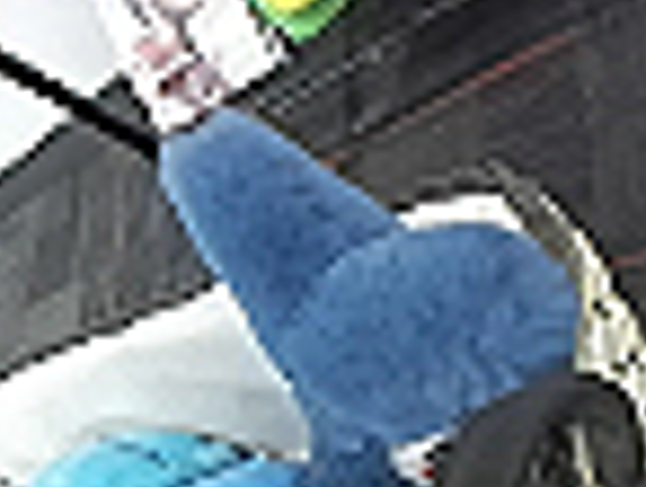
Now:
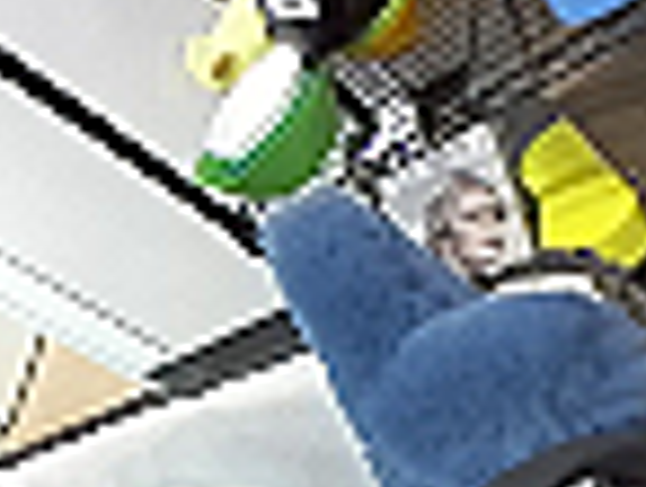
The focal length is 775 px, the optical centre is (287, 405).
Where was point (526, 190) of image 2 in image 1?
out of view
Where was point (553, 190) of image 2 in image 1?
out of view
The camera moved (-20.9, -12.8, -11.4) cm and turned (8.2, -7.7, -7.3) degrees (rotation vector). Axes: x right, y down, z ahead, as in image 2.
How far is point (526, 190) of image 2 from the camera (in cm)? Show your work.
In image 1: out of view, so can't triangulate
Estimated depth ≈ 100.1 cm
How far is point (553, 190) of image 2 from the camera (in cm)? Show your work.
In image 1: out of view, so can't triangulate
Estimated depth ≈ 94.7 cm
